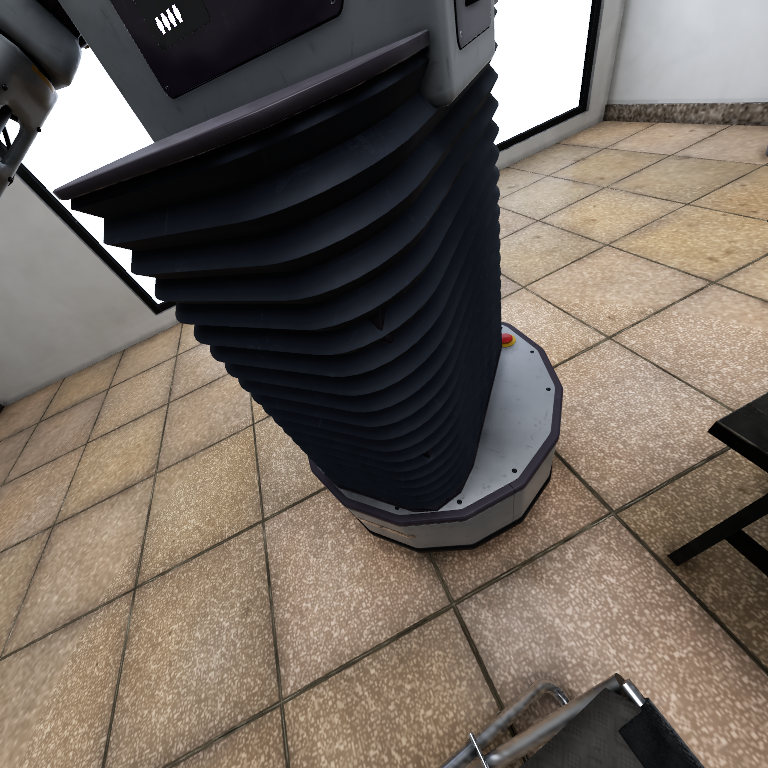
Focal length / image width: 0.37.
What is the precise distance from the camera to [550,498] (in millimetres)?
737

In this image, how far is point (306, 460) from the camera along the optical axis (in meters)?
1.01

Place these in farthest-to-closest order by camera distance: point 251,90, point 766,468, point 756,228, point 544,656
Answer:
point 756,228
point 544,656
point 766,468
point 251,90

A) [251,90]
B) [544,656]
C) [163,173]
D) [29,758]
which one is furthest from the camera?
[29,758]

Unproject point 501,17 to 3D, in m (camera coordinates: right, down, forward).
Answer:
(0.636, -1.984, 1.692)

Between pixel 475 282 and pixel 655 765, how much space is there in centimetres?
53.0

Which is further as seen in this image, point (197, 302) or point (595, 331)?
point (595, 331)

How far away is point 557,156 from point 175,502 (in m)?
2.79

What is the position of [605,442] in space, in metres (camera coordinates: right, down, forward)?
(0.556, 0.147, 0.784)

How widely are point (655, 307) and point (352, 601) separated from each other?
1.25 m

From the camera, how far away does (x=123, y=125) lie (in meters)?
1.44

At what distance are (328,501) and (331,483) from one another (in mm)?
297

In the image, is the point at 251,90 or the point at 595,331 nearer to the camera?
the point at 251,90

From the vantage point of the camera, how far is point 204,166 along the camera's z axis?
17.0 centimetres

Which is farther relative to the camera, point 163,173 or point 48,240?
point 48,240

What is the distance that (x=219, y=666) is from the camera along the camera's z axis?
0.71 m

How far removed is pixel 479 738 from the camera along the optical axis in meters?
0.44

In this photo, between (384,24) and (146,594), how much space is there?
4.089 ft

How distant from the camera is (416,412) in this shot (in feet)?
1.20

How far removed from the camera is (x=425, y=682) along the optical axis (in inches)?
23.36

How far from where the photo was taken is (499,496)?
1.734ft

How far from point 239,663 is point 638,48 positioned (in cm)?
339.4

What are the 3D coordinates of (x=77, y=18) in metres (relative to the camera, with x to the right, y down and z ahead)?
(-0.278, -0.331, 0.283)
